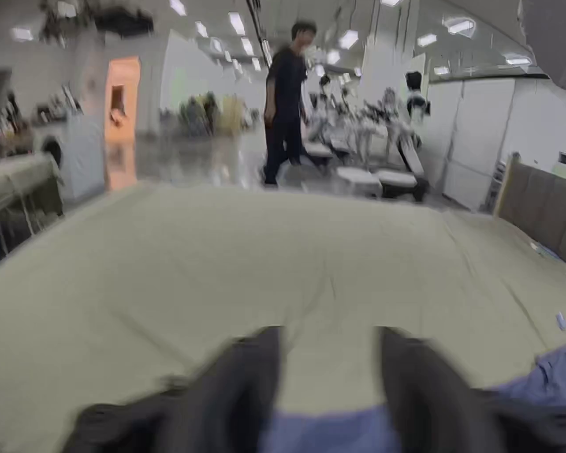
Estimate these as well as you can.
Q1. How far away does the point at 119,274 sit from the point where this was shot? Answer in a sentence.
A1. Seen from the camera, the point at 119,274 lies at a depth of 458 mm.

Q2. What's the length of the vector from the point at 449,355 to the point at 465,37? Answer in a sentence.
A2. In the real scene, the point at 449,355 and the point at 465,37 are separated by 9702 mm, point to point.

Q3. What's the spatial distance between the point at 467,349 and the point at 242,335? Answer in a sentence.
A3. The segment joining the point at 467,349 and the point at 242,335 has a length of 384 mm.

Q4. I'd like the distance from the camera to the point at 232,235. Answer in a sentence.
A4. In camera coordinates, the point at 232,235 has a depth of 672 mm.

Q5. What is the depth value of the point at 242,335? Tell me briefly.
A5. The depth of the point at 242,335 is 362 mm.

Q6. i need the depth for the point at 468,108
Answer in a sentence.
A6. Along the camera's viewing axis, the point at 468,108 is 2512 mm out.

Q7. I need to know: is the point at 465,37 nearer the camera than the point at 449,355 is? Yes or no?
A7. no

